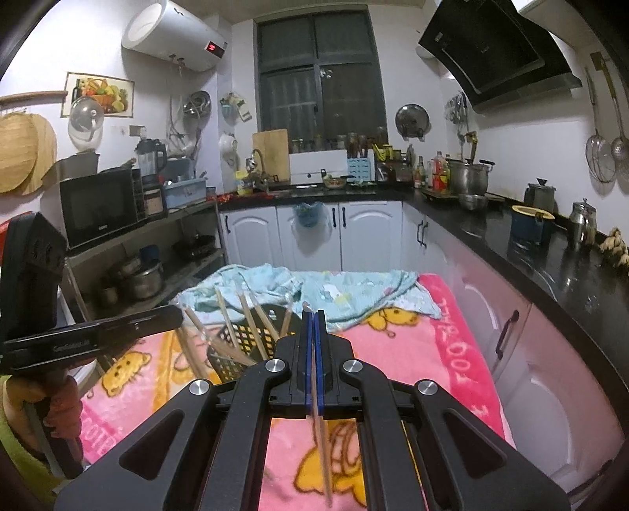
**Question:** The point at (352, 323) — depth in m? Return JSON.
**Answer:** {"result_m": 0.53}

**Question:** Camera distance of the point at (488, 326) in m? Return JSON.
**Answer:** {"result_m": 0.45}

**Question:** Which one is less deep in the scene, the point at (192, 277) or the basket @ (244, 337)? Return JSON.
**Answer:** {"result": "basket @ (244, 337)"}

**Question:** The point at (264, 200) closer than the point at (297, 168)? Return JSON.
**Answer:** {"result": true}

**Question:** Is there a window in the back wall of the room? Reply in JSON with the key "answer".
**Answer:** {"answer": "yes"}

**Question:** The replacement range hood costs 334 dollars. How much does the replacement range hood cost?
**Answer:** It costs 334 dollars.

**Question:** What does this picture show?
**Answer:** A kitchen with white cabinets and dark countertops, seen from behind a black gripper reaching toward a table with a pink patterned cloth, a blue cloth and a dark basket holding sticks.

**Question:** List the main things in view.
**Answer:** Gripper, microwave, water heater, range hood, cabinets, pots, cutting boards, cloths, basket

